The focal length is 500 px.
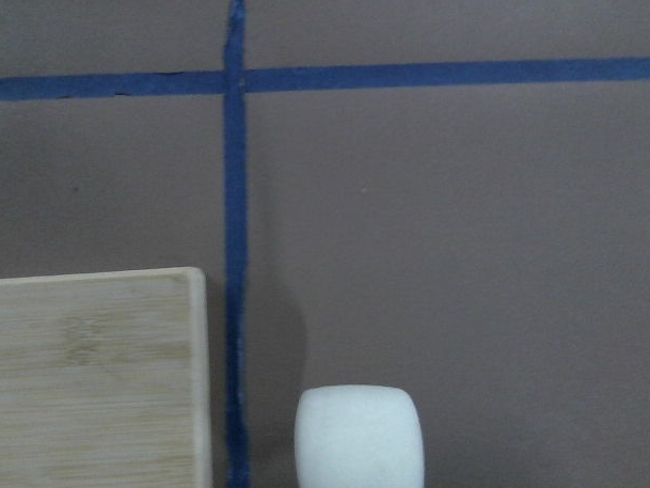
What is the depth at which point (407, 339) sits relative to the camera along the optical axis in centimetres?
21.1

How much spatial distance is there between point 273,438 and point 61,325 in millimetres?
95

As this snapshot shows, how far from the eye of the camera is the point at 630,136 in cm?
21.9

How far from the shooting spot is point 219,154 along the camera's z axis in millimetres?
210

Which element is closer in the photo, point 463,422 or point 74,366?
point 74,366

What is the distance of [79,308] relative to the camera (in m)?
0.190

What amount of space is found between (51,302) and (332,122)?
13.4 centimetres

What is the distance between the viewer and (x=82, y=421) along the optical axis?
188 millimetres

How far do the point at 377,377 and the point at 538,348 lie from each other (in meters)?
0.071

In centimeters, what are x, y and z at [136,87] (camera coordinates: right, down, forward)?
(-8.0, -6.6, 20.9)

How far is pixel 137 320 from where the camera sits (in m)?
0.190

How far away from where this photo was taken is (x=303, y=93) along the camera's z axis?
21.3cm

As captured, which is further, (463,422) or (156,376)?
(463,422)

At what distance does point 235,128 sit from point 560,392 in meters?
0.179

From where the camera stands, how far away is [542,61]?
21.9 centimetres

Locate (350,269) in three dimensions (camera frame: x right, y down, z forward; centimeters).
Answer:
(1.1, 1.1, 21.1)

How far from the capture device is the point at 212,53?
21.1 centimetres

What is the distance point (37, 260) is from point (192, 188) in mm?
70

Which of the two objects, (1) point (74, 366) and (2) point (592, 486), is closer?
(1) point (74, 366)

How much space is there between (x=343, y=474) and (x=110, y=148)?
157mm

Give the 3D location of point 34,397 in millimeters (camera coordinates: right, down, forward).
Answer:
(-111, 59, 188)
